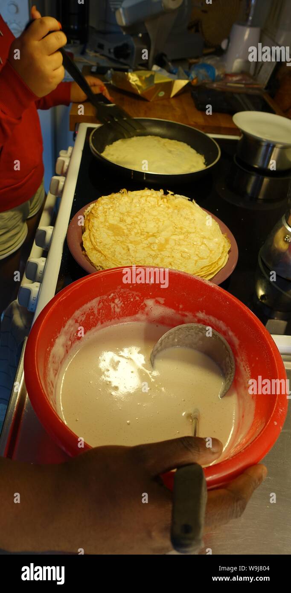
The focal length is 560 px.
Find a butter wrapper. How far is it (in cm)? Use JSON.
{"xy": [148, 84], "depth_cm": 137.8}
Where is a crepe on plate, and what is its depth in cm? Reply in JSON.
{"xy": [153, 233], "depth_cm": 83.2}
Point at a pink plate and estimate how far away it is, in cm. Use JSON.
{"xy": [91, 268], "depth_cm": 76.5}
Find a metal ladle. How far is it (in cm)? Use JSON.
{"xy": [201, 345], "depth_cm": 68.6}
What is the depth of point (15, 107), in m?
1.00
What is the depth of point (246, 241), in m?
0.93
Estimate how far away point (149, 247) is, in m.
0.81
